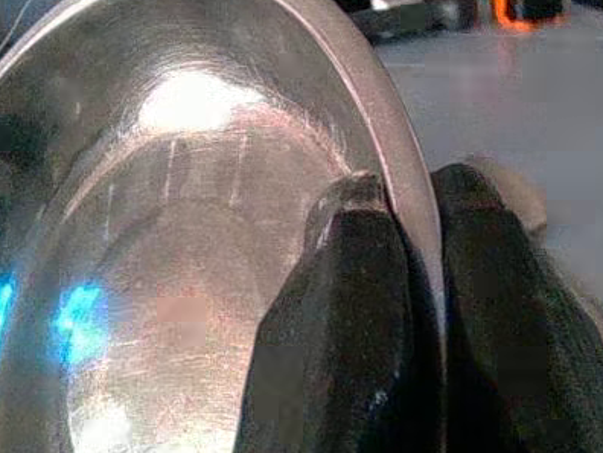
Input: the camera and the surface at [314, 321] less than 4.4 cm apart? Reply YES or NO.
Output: NO
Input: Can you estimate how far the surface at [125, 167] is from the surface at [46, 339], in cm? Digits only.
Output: 5.1
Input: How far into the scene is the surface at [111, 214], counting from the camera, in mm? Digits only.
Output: 169
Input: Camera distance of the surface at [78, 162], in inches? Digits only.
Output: 6.9
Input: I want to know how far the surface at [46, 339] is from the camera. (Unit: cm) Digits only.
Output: 17.4
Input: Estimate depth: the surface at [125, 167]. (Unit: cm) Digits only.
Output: 16.8
